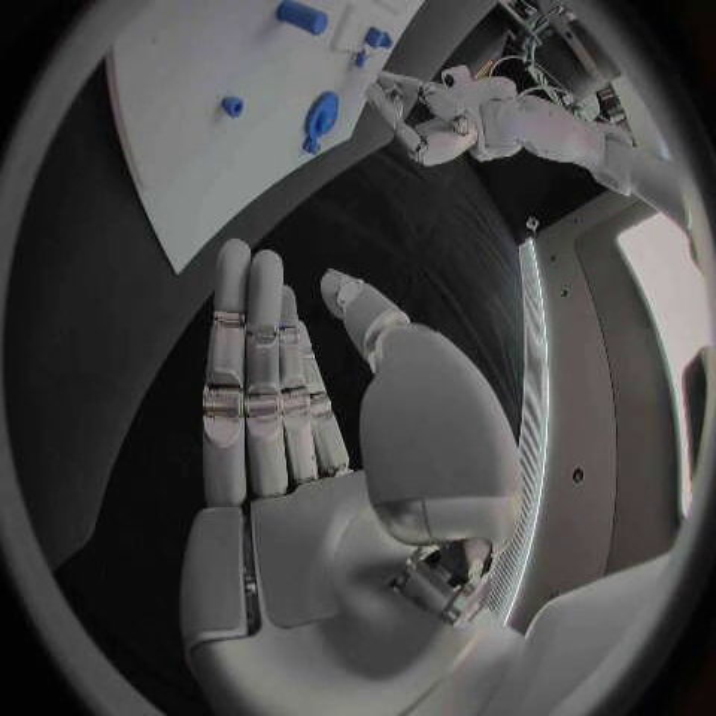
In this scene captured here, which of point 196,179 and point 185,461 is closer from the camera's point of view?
point 196,179

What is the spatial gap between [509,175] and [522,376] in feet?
4.858

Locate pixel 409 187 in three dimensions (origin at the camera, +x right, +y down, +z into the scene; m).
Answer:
(0.306, -0.720, 0.910)

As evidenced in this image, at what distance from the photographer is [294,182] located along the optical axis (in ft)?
0.987

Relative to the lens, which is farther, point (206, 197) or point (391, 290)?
point (391, 290)

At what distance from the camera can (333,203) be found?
710mm

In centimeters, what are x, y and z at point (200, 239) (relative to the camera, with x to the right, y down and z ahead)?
(-17.3, -10.7, 17.8)

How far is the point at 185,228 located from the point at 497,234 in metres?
1.963

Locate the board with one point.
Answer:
(179, 134)

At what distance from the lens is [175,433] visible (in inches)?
12.19

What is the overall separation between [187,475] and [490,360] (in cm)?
134.4

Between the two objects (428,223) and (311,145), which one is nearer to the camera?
(311,145)

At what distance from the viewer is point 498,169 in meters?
1.270

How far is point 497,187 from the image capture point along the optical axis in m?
1.395

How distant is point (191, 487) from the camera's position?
0.961 feet

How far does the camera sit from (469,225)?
1114 mm

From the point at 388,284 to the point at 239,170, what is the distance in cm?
65.7

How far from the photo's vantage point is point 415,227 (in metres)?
0.876
